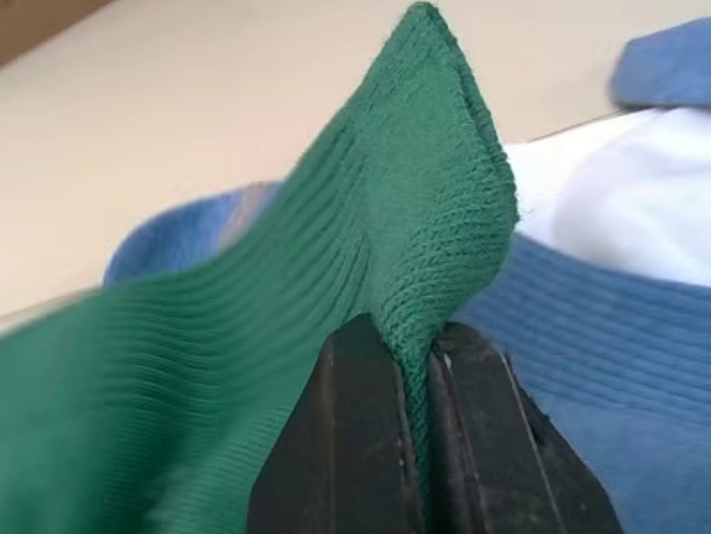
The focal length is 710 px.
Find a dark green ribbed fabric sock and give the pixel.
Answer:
(206, 429)

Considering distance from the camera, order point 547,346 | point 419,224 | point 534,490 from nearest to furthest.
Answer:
point 534,490
point 419,224
point 547,346

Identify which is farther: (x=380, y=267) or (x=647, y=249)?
(x=647, y=249)

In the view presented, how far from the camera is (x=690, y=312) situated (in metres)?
0.15

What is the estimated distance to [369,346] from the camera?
0.254 feet

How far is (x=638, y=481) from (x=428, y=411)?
75 millimetres

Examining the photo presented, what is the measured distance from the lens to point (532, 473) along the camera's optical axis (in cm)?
6.3

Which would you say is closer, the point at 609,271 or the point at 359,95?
the point at 359,95

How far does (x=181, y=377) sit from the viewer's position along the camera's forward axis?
13.4cm

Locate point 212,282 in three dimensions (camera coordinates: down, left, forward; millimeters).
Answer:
(3, 29, 143)

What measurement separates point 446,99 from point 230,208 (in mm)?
117

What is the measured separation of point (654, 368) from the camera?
14.7 centimetres

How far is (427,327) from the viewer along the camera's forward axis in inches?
3.16

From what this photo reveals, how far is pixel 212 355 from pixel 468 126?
0.07 meters

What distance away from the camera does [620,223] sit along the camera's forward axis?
17.4cm

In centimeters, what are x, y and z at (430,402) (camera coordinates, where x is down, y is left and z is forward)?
(1.4, -0.8, 7.3)

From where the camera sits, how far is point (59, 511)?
116mm
